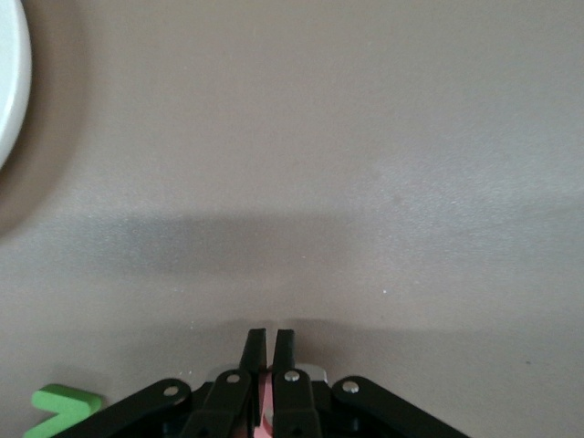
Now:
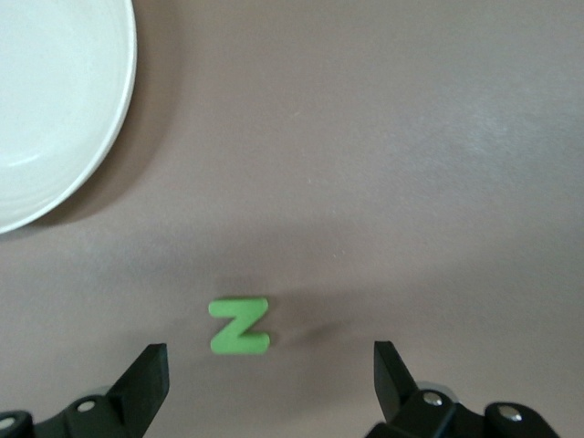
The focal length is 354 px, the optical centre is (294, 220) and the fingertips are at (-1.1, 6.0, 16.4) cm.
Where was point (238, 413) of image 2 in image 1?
out of view
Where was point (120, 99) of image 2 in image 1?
out of view
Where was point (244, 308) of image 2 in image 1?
[69, 406]
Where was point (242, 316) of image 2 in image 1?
[64, 414]
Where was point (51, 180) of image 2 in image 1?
out of view
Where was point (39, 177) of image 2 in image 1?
out of view
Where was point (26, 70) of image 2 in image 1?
out of view
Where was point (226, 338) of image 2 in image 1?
[41, 434]
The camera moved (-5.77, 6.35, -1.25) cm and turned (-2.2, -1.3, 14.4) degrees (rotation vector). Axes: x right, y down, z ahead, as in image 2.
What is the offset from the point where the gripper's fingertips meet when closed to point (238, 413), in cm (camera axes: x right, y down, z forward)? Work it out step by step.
Same point in image 1: out of view, so can't triangulate
Estimated depth ≈ 20.4 cm
Right of the camera ≈ -3.2 cm
Down from the camera ≈ 11.3 cm
From the fingertips = (right, down, depth) - fingertips = (-3.2, 11.3, 20.4) - (-1.1, 6.0, 16.4) = (-2.1, 5.3, 4.0) cm
If I closed now, would that point be between the fingertips? no
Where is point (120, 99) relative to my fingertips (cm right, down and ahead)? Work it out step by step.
Same point in image 1: out of view, so can't triangulate
Estimated depth ≈ 18.3 cm
Right of the camera = (x - centre x) * depth / focal length = (120 - 294) * 18.3 / 354 = -9.0 cm
Down from the camera = (y - centre y) * depth / focal length = (99 - 220) * 18.3 / 354 = -6.3 cm
From the fingertips = (right, down, depth) - fingertips = (-9.0, -6.3, 18.3) - (-1.1, 6.0, 16.4) = (-7.9, -12.3, 1.9) cm
If I closed now, would that point be between the fingertips? no
